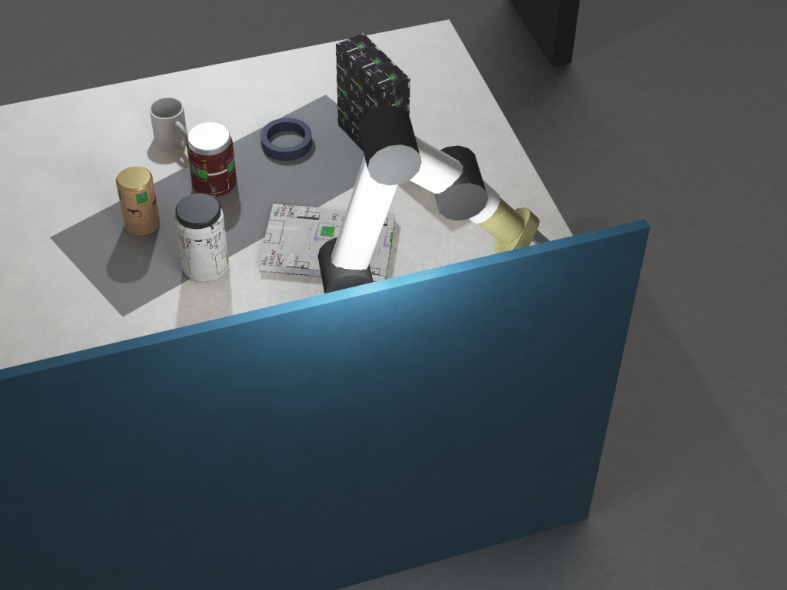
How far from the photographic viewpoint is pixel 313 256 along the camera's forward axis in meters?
2.465

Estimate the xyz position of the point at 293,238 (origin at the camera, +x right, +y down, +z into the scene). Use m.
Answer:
(-0.183, -0.104, 2.494)

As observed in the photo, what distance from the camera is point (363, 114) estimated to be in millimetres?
2602

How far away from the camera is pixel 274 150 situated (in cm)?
264.6

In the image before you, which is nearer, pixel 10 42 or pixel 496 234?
pixel 496 234

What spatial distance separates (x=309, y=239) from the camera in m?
2.493

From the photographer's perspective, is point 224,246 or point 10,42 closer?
point 224,246

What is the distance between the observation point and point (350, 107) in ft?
8.681

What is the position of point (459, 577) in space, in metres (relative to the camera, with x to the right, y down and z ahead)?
(0.136, 0.577, 2.772)

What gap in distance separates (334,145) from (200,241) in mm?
445

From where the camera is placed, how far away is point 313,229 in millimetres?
2510

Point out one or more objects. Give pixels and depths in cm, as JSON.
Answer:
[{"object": "jar", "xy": [201, 237], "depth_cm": 235.5}, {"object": "box", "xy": [366, 83], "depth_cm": 253.3}]

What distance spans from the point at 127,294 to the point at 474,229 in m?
0.649

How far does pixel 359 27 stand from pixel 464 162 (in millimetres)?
1948

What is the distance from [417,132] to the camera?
2.720 metres

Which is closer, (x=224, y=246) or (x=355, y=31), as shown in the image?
(x=224, y=246)

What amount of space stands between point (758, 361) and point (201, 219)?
57.56 inches

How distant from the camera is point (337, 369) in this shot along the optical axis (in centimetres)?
222.5
